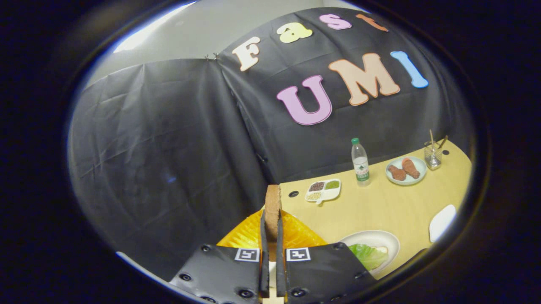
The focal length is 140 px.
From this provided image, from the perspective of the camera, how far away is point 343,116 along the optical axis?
0.730 meters

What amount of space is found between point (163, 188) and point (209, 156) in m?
0.338

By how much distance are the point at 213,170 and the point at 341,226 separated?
27.70 inches

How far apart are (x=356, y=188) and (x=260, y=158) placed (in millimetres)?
686

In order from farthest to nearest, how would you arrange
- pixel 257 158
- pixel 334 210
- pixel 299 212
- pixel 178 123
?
pixel 257 158
pixel 178 123
pixel 299 212
pixel 334 210

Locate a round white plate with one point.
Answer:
(391,240)

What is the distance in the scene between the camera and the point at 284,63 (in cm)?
71.5

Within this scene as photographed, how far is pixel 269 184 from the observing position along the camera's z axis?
104.0 cm

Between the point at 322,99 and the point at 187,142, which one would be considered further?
the point at 322,99

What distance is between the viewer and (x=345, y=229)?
34.7 cm

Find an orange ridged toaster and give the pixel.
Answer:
(296,234)

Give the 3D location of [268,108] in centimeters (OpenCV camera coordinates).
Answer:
(-4.8, -40.0, 92.7)

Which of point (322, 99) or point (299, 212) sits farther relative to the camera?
point (322, 99)

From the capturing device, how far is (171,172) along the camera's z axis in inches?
21.85

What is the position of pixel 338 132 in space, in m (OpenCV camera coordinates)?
(0.396, -0.177, 0.792)

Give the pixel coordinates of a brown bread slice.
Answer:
(272, 207)

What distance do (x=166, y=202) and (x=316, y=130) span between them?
3.227 ft

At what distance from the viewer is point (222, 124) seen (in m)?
0.852

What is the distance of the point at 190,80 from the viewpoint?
0.707 metres

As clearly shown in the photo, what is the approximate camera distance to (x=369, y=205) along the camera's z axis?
393 mm
